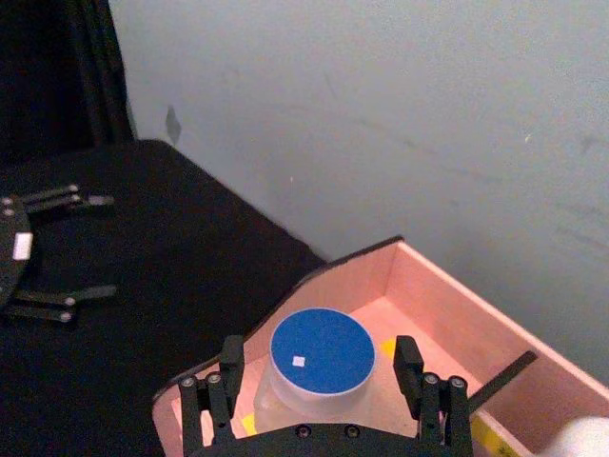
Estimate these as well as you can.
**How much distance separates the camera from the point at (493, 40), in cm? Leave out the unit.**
24.2

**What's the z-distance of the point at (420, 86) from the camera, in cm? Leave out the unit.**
29.3

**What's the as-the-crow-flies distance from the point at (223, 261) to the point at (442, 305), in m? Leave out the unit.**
0.280

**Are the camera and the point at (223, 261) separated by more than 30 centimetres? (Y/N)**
Y

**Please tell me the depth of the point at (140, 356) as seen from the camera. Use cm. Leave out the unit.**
34.0

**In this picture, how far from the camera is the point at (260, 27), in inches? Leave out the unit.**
16.3

